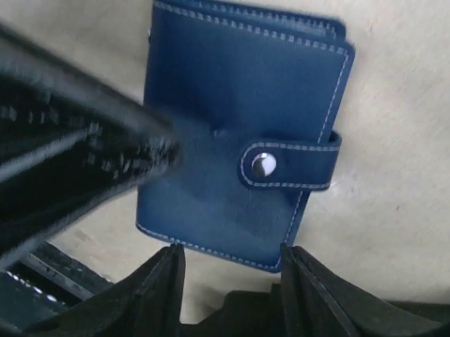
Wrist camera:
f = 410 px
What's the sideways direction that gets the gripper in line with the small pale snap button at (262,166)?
Right

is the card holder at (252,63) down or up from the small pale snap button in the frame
Up

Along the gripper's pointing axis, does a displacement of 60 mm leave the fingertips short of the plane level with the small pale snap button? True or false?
False

